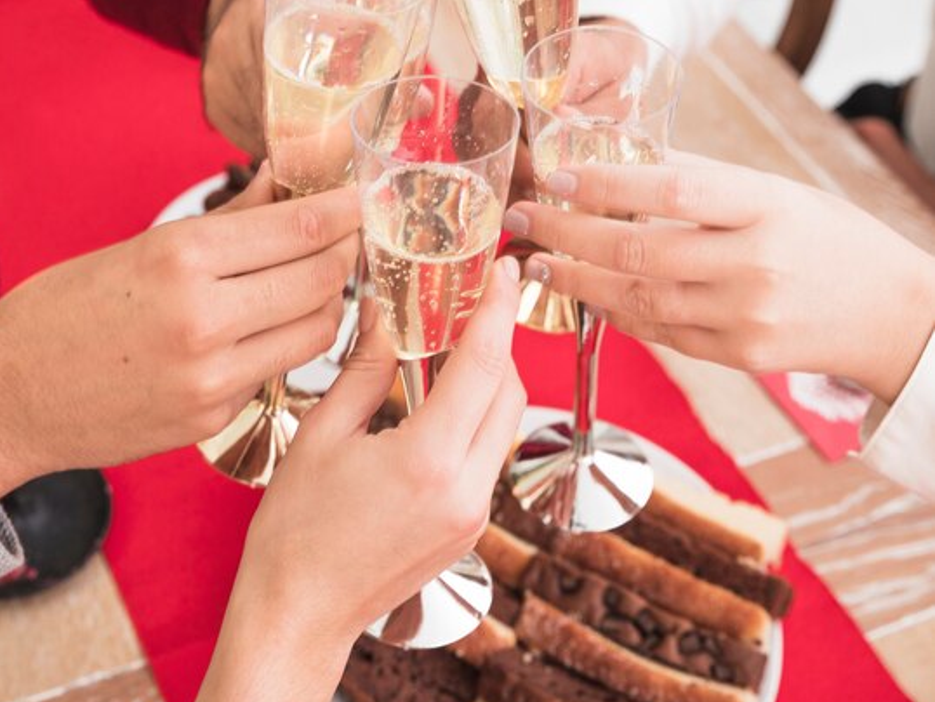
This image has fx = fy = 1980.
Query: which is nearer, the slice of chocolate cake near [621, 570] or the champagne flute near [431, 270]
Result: The champagne flute is closer.
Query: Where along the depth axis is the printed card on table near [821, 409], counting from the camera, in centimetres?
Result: About 92.1 centimetres.
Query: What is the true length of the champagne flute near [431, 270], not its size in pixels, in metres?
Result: 0.204 metres.
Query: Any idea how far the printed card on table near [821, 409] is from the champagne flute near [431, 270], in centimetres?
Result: Around 29.8 centimetres, point to point.
